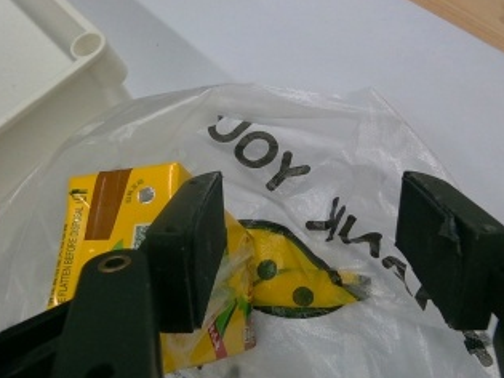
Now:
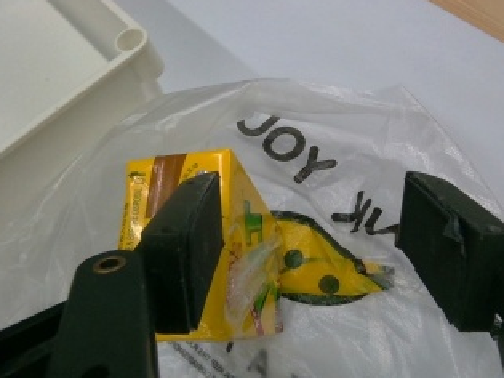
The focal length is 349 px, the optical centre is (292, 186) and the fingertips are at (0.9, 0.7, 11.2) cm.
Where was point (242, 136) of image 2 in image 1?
[213, 143]
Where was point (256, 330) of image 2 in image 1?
[216, 353]
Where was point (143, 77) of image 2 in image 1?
[104, 83]
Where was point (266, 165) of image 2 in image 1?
[238, 172]
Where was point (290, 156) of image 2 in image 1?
[262, 162]
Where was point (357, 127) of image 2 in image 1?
[332, 131]
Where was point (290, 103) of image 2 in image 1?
[257, 108]
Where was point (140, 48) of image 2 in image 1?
[97, 54]
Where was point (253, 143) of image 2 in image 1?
[225, 149]
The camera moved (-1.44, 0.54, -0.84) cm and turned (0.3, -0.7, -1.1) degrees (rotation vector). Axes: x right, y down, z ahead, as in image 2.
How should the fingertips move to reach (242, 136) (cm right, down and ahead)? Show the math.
In image 1: (213, 143)
Lens distortion: small
Corrected for the turn = (213, 143) rotated by (-0.3, 0.7, 1.1) degrees = (218, 144)
Disparity in x = 218 - 242 = -24 px
Pixels from centre = 218 - 292 = -74 px
Depth = (focal length * move right - pixels from centre * move ahead) / disparity = (349 * (-1.44) - (-74) * (-0.84)) / (-24) = (-502.56 - 62.16) / (-24) = -564.72 / (-24) = 23.5 cm
Right of the camera = (x - centre x) * depth / focal length = (242 - 292) * 23.5 / 349 = -3.4 cm
Down from the camera = (y - centre y) * depth / focal length = (136 - 186) * 23.5 / 349 = -3.4 cm
From the fingertips = (right, down, depth) - fingertips = (-3.4, -3.4, 23.5) - (0.9, 0.7, 11.2) = (-4.3, -4.1, 12.3) cm
If I closed now, would that point be between the fingertips? no
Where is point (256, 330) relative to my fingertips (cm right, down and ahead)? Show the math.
In image 1: (216, 353)
Lens distortion: small
Corrected for the turn = (216, 353) rotated by (-0.3, 0.7, 1.1) degrees = (217, 353)
Disparity in x = 217 - 256 = -39 px
Pixels from centre = 217 - 292 = -75 px
Depth = (focal length * move right - pixels from centre * move ahead) / disparity = (349 * (-1.44) - (-75) * (-0.84)) / (-39) = (-502.56 - 63) / (-39) = -565.56 / (-39) = 14.5 cm
Right of the camera = (x - centre x) * depth / focal length = (256 - 292) * 14.5 / 349 = -1.5 cm
Down from the camera = (y - centre y) * depth / focal length = (330 - 186) * 14.5 / 349 = 6.0 cm
From the fingertips = (right, down, depth) - fingertips = (-1.5, 6.0, 14.5) - (0.9, 0.7, 11.2) = (-2.4, 5.3, 3.3) cm
If I closed now, would that point be between the fingertips? no
